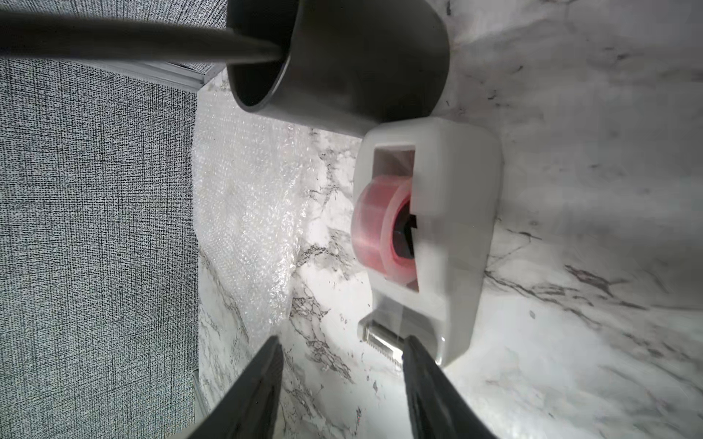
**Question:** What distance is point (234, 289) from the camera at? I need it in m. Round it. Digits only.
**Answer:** 0.41

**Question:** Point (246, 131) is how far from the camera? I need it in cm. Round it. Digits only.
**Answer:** 36

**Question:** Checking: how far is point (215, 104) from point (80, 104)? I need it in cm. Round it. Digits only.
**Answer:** 30

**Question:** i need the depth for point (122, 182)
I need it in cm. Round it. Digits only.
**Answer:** 55

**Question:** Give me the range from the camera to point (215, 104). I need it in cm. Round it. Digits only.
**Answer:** 46

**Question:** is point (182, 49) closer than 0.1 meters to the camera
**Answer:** Yes

